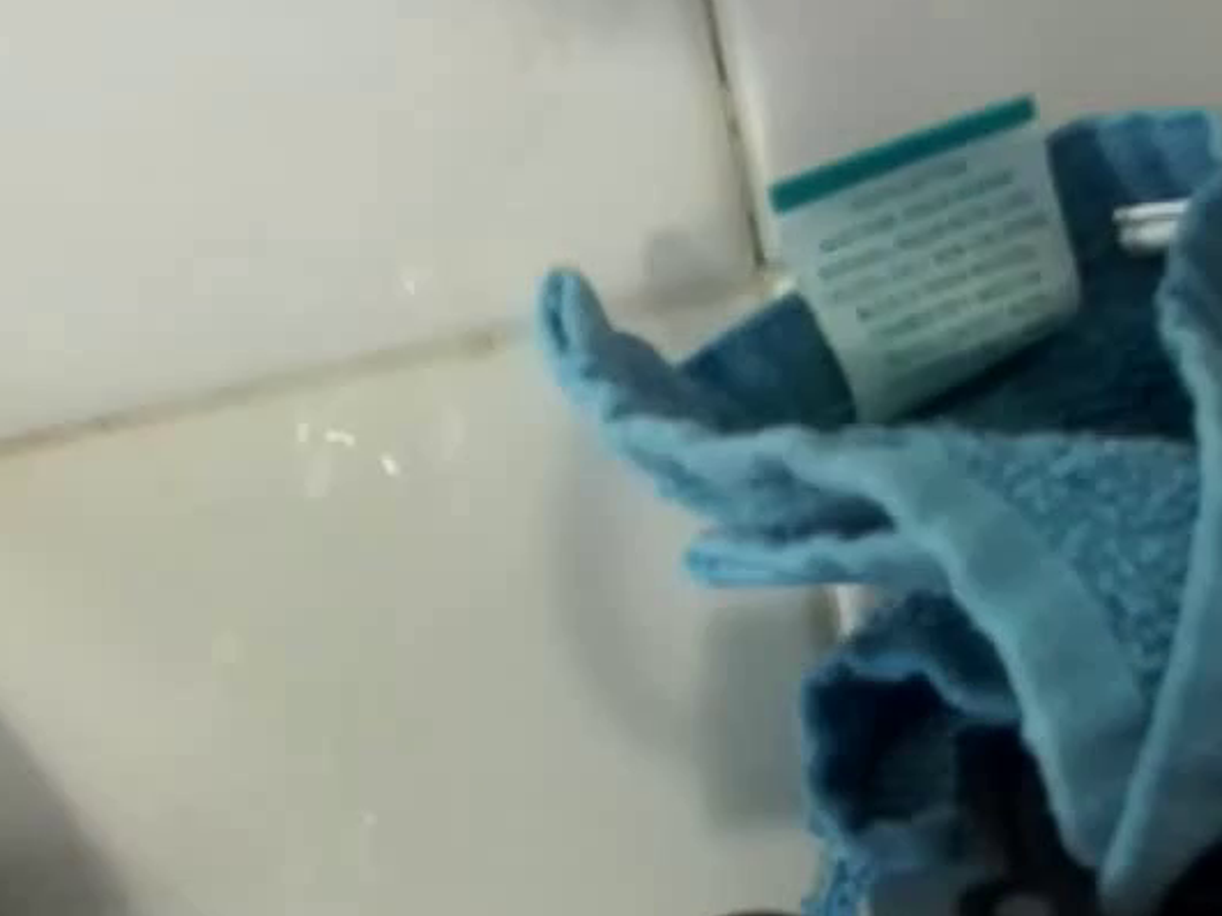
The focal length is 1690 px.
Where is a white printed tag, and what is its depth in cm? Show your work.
Location: (921, 238)
Edge pixels: (810, 307), (1062, 217)
Size in pixels = √((1062 - 810)² + (307 - 217)²) = 268 px
True size ≈ 2.8 cm
Distance from the camera = focal length × true size / size in pixels = 1690 × 2.8 / 268 = 17.7 cm
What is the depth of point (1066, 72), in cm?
20.0
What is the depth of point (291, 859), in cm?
20.7
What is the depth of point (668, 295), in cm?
19.8
